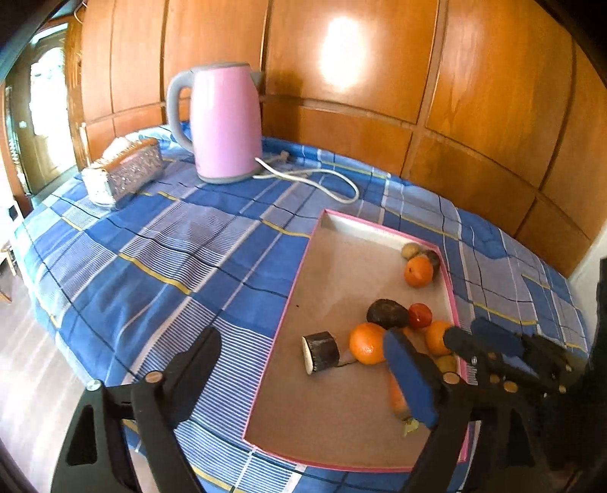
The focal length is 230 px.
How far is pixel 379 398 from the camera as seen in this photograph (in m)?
0.17

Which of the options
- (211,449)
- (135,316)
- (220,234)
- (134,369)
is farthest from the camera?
(220,234)

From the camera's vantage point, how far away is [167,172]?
1.485 ft

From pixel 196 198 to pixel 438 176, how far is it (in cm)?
52.5

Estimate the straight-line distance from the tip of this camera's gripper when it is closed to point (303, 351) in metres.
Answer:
0.07

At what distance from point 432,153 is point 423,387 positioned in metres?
0.53

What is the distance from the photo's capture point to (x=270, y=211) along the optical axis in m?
0.36

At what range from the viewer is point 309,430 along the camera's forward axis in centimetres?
15.0

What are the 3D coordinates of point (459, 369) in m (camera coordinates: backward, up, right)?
(-0.175, -0.105, 0.158)

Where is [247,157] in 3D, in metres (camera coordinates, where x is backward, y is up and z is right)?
(-0.406, 0.205, -0.103)

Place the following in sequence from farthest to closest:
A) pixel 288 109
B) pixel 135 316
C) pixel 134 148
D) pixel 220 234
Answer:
pixel 288 109, pixel 134 148, pixel 220 234, pixel 135 316

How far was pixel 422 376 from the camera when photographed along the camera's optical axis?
0.07 metres

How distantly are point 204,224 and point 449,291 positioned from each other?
349 mm

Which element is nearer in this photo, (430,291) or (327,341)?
(327,341)

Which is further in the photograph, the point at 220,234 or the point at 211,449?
the point at 220,234

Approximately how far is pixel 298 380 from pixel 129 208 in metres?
0.42

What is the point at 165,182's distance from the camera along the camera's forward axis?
1.360 ft

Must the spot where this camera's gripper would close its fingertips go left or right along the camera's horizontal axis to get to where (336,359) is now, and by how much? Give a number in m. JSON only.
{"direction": "right", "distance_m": 0.029}

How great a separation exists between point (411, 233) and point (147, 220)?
45.1cm

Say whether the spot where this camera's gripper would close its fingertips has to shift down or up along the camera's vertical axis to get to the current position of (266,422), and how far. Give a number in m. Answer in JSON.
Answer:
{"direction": "down", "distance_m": 0.089}

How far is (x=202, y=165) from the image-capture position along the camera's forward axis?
1.298 ft

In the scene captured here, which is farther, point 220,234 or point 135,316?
point 220,234

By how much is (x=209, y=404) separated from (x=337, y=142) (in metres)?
0.55

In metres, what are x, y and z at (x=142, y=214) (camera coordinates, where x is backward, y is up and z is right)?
(-0.334, 0.087, -0.280)

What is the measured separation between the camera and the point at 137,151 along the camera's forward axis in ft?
1.15

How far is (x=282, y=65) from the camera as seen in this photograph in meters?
0.39

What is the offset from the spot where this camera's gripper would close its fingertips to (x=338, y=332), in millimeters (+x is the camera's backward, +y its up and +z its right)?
(-90, -32, 37)
